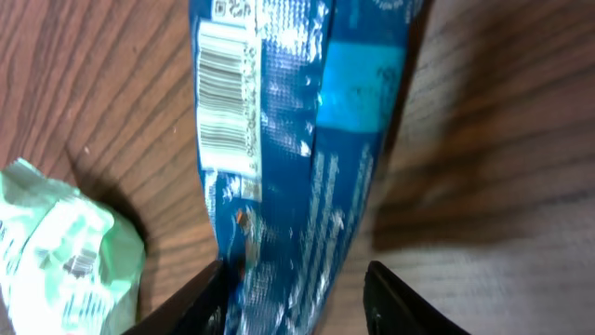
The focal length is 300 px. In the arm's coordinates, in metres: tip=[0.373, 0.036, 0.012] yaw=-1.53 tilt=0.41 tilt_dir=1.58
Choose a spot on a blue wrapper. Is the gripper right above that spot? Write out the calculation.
Blue wrapper: pixel (298, 60)
Spot straight below the gripper: (294, 277)
Error right in the image ≈ 0.004 m
Error up in the image ≈ 0.065 m
Image right, in the arm's axes = (cos(yaw), sin(yaw)) = (cos(-1.53), sin(-1.53)) = (0.041, -0.999)
Image up, in the arm's axes = (-sin(yaw), cos(yaw)) = (0.999, 0.041)
Move = error right * image right + error up * image up = 0.004 * (0.041, -0.999) + 0.065 * (0.999, 0.041) = (0.065, -0.001) m
Goal = tip + move = (0.373, 0.036) + (0.065, -0.001) = (0.438, 0.035) m
Distance to move = sqrt(0.065^2 + (-0.001)^2) = 0.065 m
Lined up (within 0.02 m)? 0.065 >= 0.02, so no
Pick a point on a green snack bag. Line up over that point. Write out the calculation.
Green snack bag: pixel (72, 247)
Spot straight below the gripper: (294, 277)
Error right in the image ≈ -0.113 m
Error up in the image ≈ -0.022 m, ignoring height (the point only appears above the landing spot because of the viewpoint)
Image right, in the arm's axes = (cos(yaw), sin(yaw)) = (cos(-1.53), sin(-1.53)) = (0.041, -0.999)
Image up, in the arm's axes = (-sin(yaw), cos(yaw)) = (0.999, 0.041)
Move = error right * image right + error up * image up = -0.113 * (0.041, -0.999) + (-0.022) * (0.999, 0.041) = (-0.027, 0.112) m
Goal = tip + move = (0.373, 0.036) + (-0.027, 0.112) = (0.346, 0.148) m
Distance to move = sqrt((-0.027)^2 + 0.112^2) = 0.115 m
Lined up before moving (within 0.02 m)? 0.115 >= 0.02, so no
